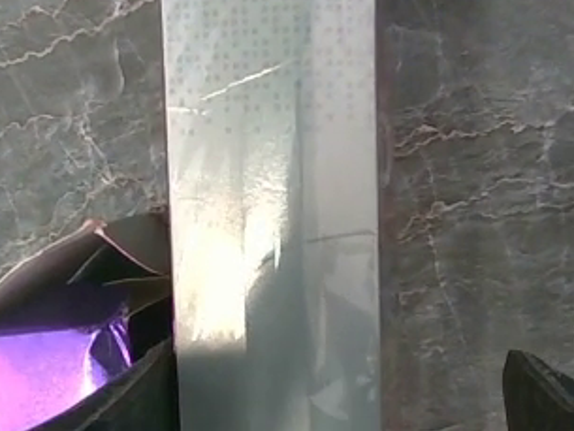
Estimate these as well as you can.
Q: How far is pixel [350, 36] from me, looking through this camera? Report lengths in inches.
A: 5.0 in
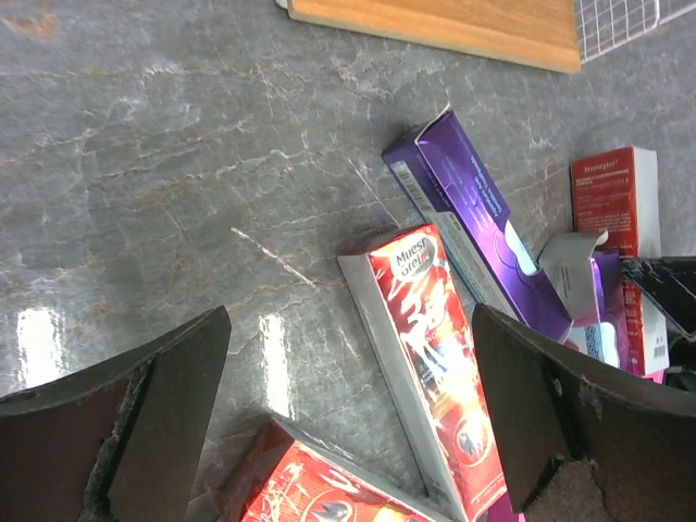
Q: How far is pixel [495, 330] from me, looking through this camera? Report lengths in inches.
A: 4.9 in
